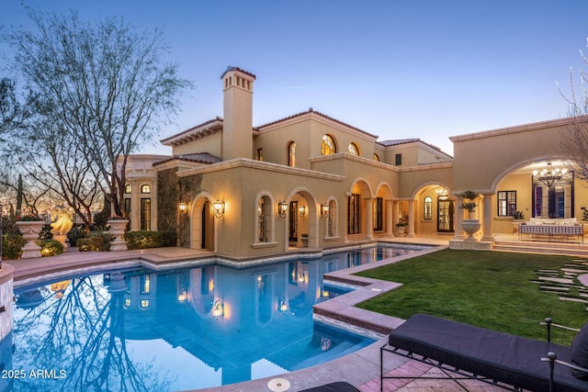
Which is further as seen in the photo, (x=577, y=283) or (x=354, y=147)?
(x=354, y=147)

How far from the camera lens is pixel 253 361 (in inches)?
183

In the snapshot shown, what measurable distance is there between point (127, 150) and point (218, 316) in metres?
13.6

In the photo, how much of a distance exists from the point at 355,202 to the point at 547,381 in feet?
62.5

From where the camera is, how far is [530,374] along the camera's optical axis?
8.03 ft

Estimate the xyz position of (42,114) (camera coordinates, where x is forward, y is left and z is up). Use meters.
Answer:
(15.52, 13.48, 4.39)

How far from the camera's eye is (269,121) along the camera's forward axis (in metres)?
20.2

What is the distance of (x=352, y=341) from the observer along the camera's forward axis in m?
5.07

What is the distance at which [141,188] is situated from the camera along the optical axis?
18.4 metres

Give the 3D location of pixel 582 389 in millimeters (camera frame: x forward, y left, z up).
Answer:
(2227, -2217, -1492)

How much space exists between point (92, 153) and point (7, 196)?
28.6 ft

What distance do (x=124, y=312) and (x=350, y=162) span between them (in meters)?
14.0

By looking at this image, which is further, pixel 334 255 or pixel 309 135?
pixel 309 135

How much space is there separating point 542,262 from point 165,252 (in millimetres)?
15595

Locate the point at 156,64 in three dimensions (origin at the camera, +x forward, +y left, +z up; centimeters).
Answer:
(1638, 777, 744)

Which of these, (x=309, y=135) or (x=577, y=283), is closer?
(x=577, y=283)

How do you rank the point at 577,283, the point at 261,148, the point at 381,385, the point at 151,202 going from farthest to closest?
the point at 261,148 > the point at 151,202 > the point at 577,283 > the point at 381,385

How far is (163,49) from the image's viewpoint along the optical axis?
1631 cm

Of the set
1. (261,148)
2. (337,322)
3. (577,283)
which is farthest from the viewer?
(261,148)

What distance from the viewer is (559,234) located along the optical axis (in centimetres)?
1420

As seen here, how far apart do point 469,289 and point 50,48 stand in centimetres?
2040

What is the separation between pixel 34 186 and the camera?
1934cm

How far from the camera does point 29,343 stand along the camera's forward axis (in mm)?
5242
